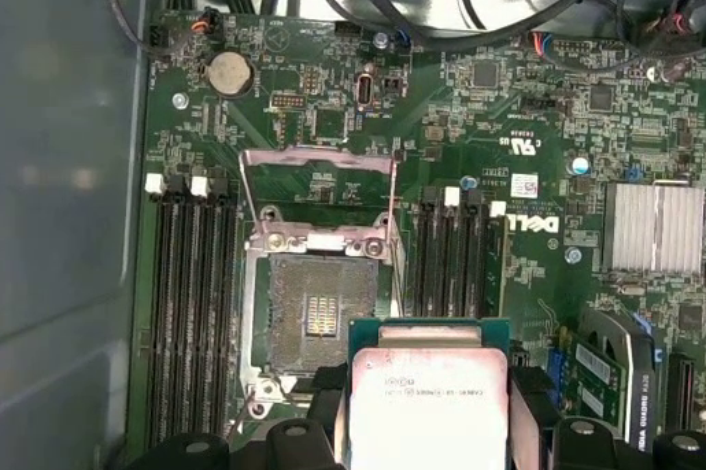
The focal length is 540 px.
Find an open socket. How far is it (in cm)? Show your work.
Position in the image: (313, 308)
Opposite edges: (244, 281), (403, 281)
Size in pixels = 403 - 244 = 159 px
True size ≈ 7.7 cm
Distance = focal length × true size / size in pixels = 540 × 7.7 / 159 = 26.2 cm
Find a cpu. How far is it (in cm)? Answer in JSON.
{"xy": [428, 418], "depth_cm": 14.3}
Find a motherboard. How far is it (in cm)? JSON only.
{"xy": [538, 118], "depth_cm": 27.1}
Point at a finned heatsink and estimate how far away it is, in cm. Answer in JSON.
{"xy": [657, 225], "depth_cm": 26.2}
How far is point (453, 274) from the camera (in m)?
0.265
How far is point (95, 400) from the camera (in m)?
0.242
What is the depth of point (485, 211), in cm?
25.9
